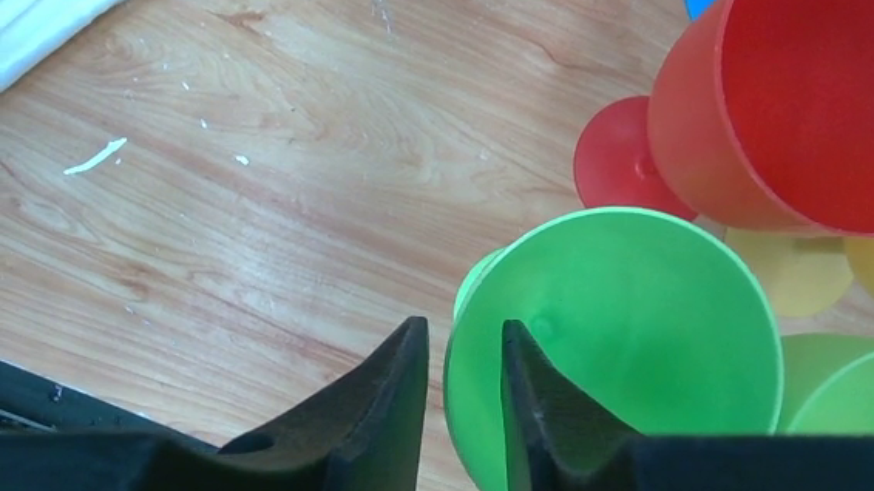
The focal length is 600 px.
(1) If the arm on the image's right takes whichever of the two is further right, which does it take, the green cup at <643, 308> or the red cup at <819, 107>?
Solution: the red cup
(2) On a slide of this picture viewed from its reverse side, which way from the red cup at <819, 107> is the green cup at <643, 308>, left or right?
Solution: right
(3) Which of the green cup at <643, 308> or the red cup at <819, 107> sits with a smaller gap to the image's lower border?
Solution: the green cup
